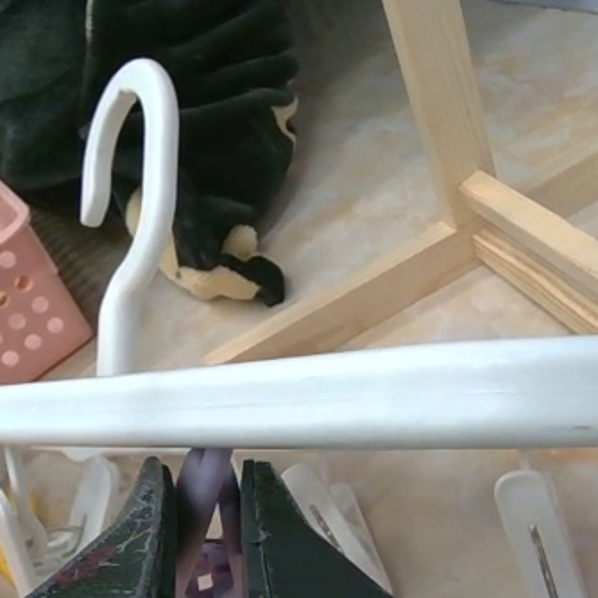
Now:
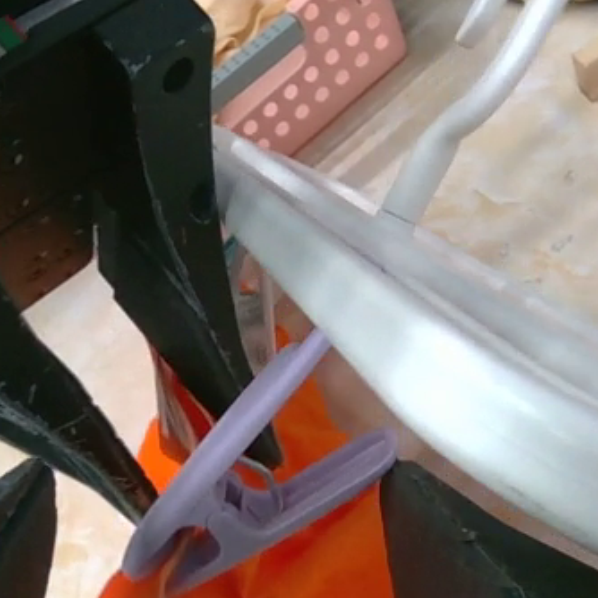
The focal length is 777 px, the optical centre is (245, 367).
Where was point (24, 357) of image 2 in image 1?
moved
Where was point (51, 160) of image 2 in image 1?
out of view
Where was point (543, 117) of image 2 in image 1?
hidden
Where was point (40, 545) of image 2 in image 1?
on the gripper
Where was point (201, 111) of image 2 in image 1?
moved
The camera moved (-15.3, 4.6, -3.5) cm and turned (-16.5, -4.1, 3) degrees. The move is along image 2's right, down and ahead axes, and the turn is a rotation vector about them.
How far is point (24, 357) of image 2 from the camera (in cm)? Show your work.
In image 1: it moved, so can't triangulate
Depth by eye: about 15.6 cm
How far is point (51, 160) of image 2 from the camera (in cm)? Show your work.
In image 1: out of view, so can't triangulate
Depth by eye: about 16.2 cm
